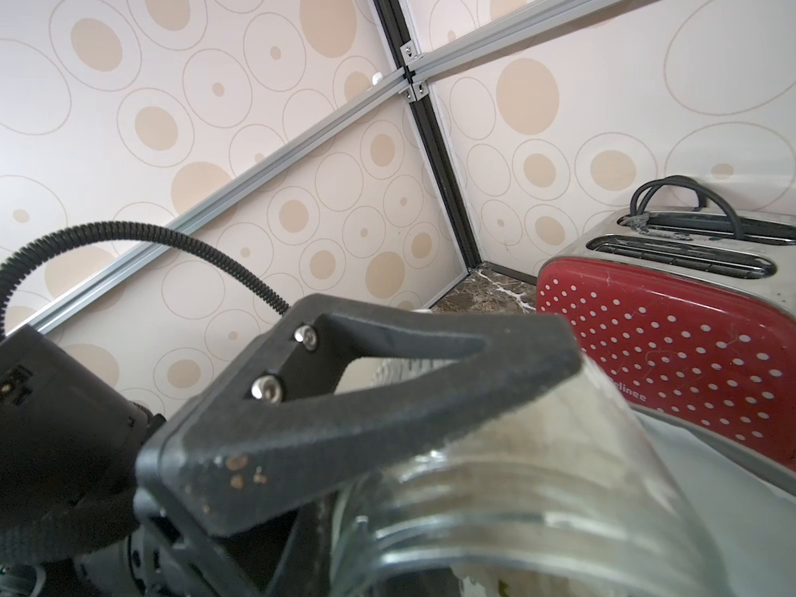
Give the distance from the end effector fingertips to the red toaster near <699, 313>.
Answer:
Straight-line range from the fingertips to the red toaster near <699, 313>: 15.0 in.
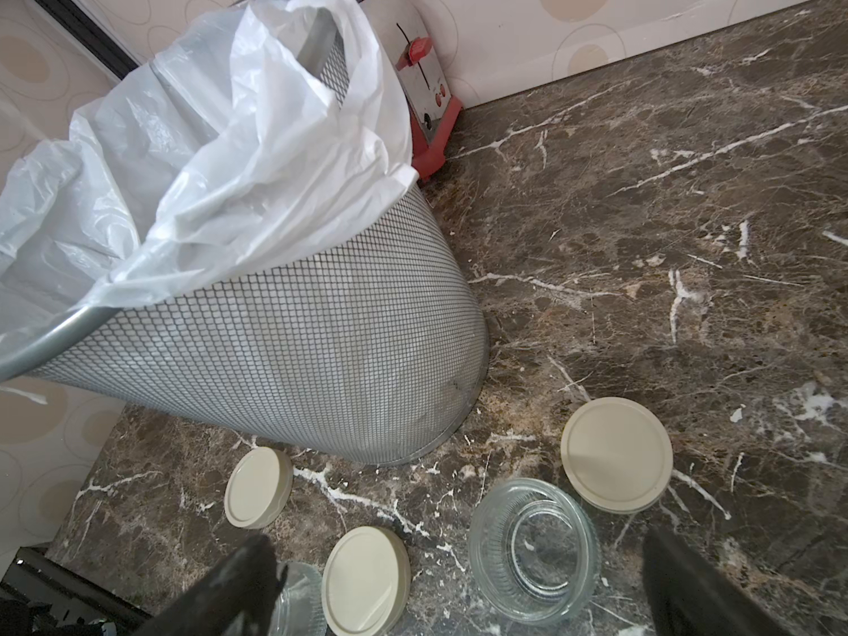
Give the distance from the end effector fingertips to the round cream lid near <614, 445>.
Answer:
Straight-line range from the fingertips to the round cream lid near <614, 445>: 9.0 in.
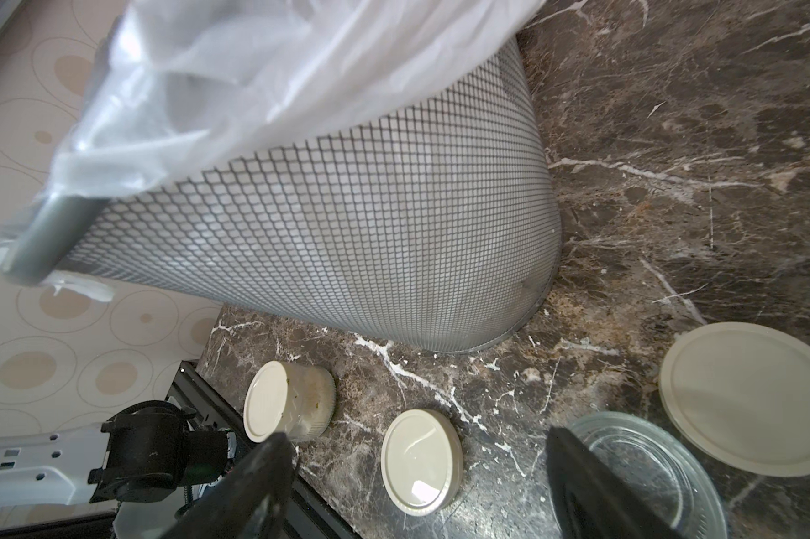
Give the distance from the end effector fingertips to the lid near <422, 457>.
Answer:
Straight-line range from the fingertips to the lid near <422, 457>: 8.2 in.
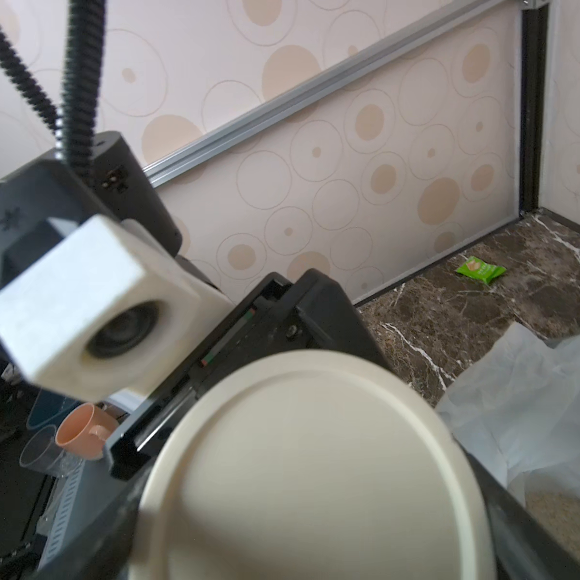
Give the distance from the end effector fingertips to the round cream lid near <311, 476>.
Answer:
Straight-line range from the fingertips to the round cream lid near <311, 476>: 0.8 in.
